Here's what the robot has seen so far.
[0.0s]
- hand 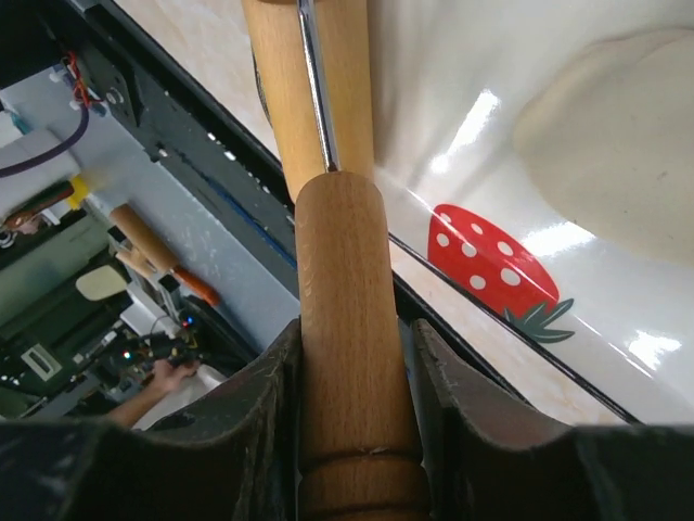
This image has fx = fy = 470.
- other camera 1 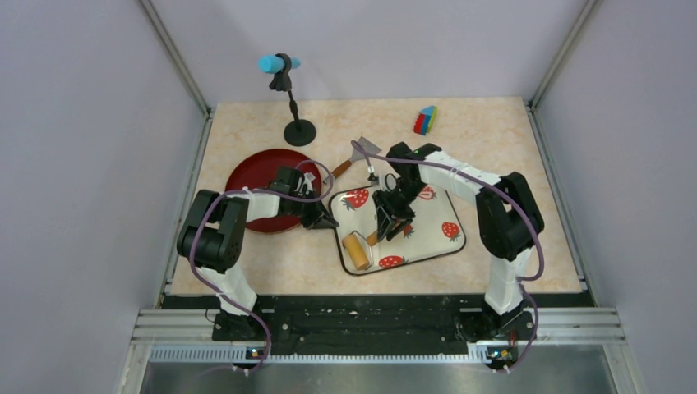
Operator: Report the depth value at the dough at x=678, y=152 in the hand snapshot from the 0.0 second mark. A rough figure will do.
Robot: 123 mm
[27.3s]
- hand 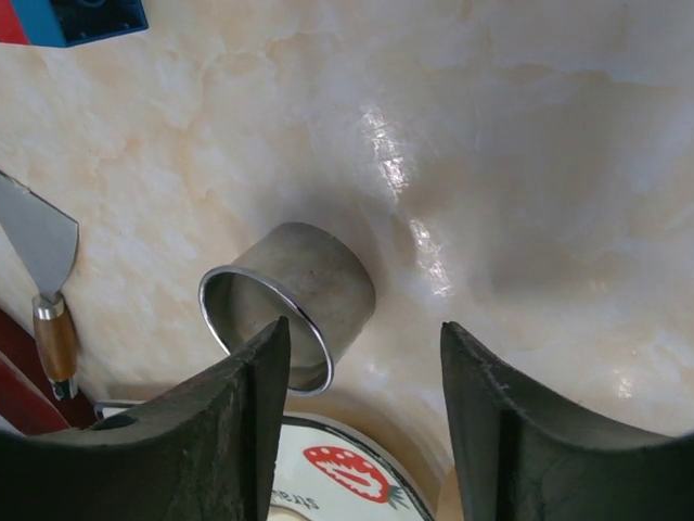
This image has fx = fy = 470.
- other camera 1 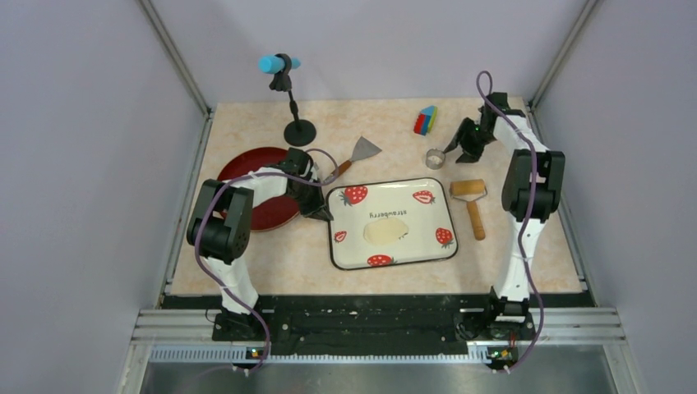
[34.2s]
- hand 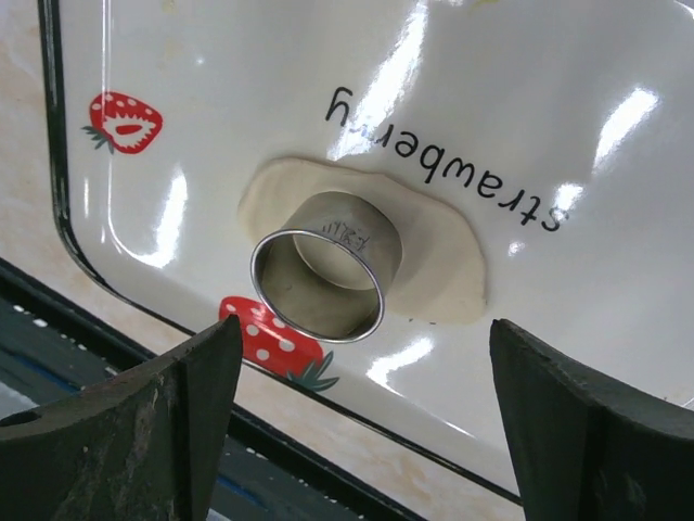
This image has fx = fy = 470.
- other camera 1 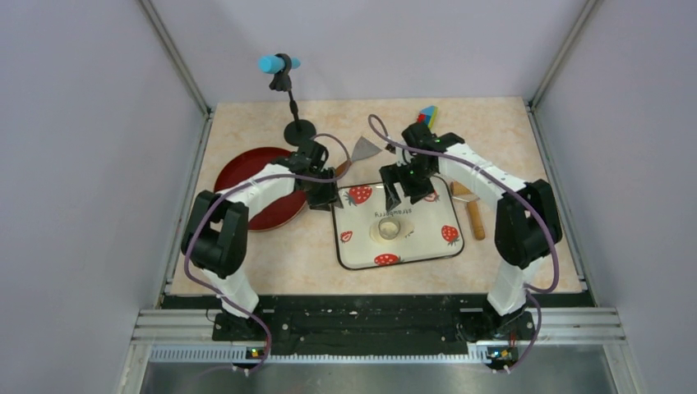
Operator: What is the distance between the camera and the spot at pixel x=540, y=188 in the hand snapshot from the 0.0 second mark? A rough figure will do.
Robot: 165 mm
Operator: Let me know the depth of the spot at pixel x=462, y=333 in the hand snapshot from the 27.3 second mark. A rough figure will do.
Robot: 127 mm
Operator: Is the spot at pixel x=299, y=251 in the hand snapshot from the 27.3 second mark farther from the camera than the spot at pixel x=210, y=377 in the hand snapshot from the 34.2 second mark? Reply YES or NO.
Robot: YES
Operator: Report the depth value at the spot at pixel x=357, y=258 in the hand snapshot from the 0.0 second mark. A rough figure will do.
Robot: 128 mm
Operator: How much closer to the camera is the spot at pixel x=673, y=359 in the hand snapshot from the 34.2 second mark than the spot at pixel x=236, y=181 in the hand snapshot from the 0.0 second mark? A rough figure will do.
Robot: 157 mm
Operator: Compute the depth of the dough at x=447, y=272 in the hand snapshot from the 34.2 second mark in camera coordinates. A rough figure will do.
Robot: 214 mm
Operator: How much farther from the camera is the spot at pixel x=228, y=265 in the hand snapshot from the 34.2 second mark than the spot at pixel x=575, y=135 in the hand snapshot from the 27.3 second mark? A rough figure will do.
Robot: 151 mm
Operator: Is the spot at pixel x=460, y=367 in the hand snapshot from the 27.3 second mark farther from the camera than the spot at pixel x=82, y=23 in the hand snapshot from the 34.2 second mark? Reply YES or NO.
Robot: NO
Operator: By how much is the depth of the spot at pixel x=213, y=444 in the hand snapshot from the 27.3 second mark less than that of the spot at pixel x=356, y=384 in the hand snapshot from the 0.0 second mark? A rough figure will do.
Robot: 34 mm
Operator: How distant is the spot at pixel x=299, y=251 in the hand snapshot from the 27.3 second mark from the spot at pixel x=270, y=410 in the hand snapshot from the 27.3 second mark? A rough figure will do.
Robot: 68 mm
